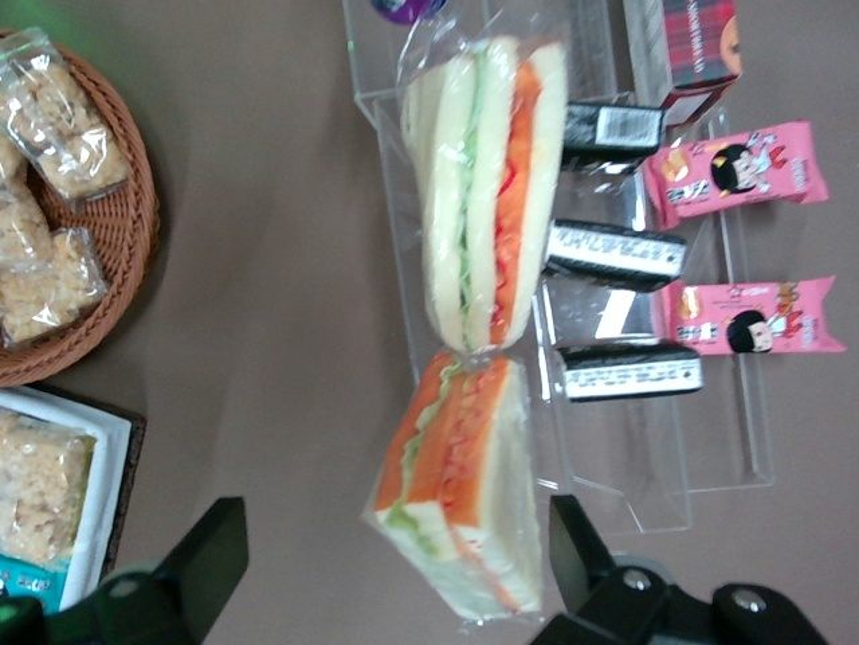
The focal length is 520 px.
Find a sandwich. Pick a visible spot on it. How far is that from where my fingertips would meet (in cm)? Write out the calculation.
Where the fingertips would meet: at (402, 501), depth ≈ 15.5 cm
Sandwich: at (485, 113), depth ≈ 19.0 cm
Forward = object depth - fingertip depth = 19.0 - 15.5 = 3.5 cm
Right of the fingertips ≈ 2.8 cm
Down from the fingertips ≈ -13.0 cm
Total distance = √(forward² + right² + down²) = √(3.5² + 2.8² + (-13.0)²) = 13.8 cm
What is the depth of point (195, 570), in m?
0.11
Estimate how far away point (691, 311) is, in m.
0.35
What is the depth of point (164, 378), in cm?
46.9
